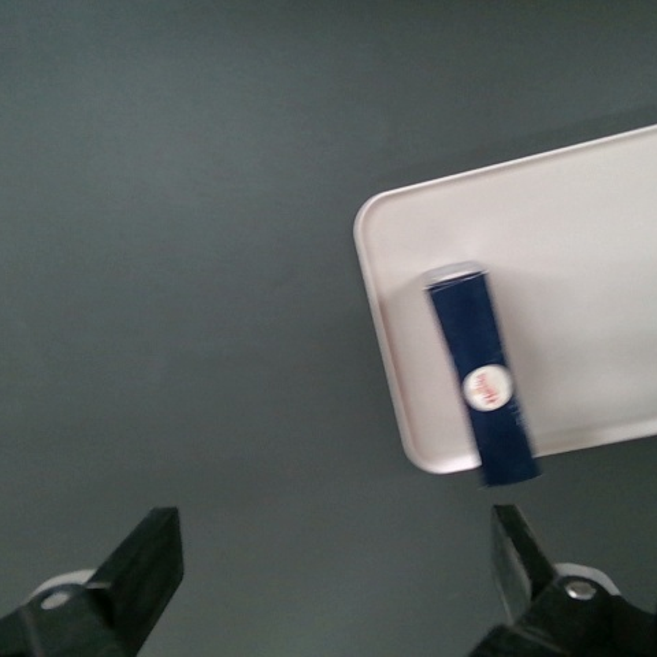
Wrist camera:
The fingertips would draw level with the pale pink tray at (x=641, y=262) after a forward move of 11.3 inches.
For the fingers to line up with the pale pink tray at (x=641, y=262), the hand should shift 9.3 inches to the right.
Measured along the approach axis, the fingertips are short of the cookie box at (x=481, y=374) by 8.7 inches.
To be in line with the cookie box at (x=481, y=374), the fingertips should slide 3.7 inches to the right.
